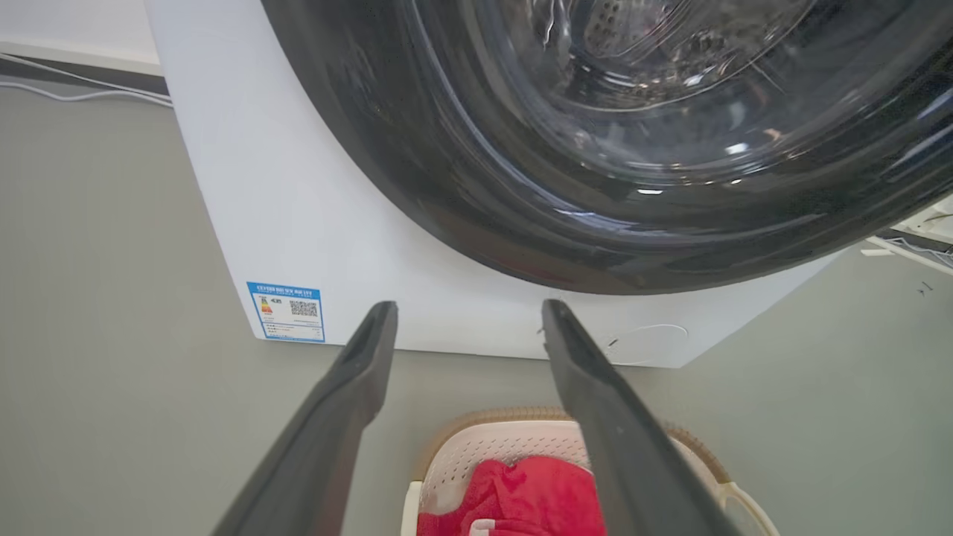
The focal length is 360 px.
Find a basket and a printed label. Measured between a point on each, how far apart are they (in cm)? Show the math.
Basket: pixel (511, 434), depth ≈ 33.3 cm
Printed label: pixel (286, 304), depth ≈ 36.3 cm
Difference in the image plane ≈ 25.5 cm
Depth difference = 36.3 − 33.3 = 3.0 cm
Straight-line distance = √(difference in the image plane² + depth difference²) = √(25.5² + 3.0²) = 25.7 cm
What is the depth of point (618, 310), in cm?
40.7
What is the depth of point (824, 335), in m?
0.602
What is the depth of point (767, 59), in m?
0.242
